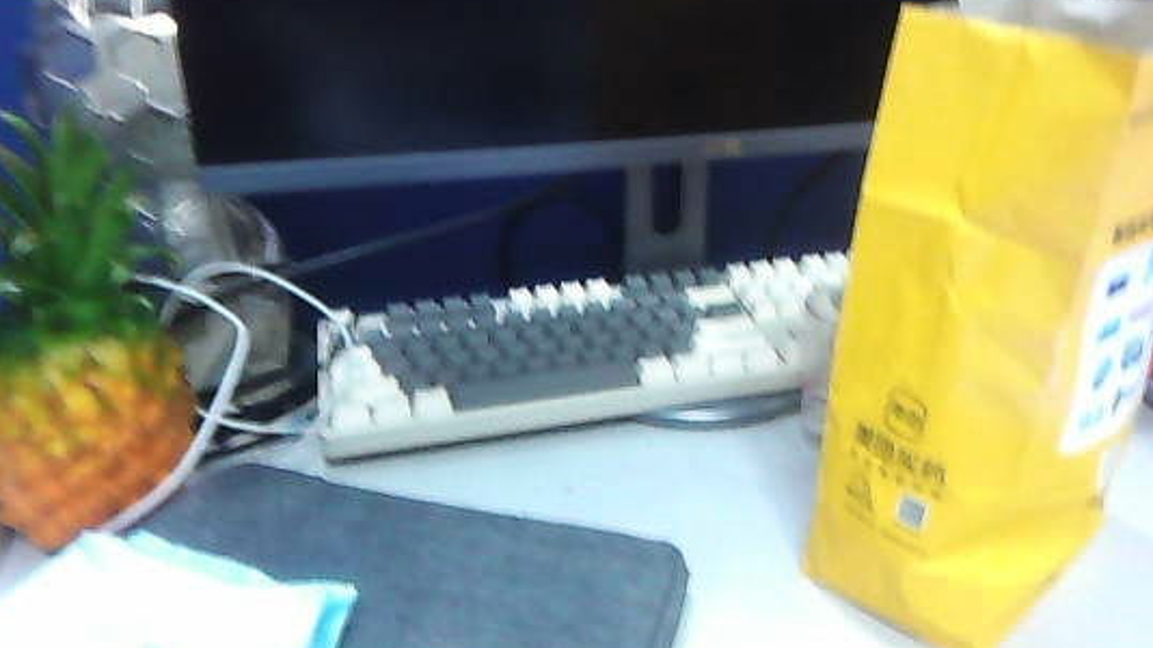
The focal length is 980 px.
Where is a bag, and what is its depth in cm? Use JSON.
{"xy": [1041, 102], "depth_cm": 34.7}
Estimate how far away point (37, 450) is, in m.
0.48
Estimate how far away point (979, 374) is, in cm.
38.9
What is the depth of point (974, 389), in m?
0.39
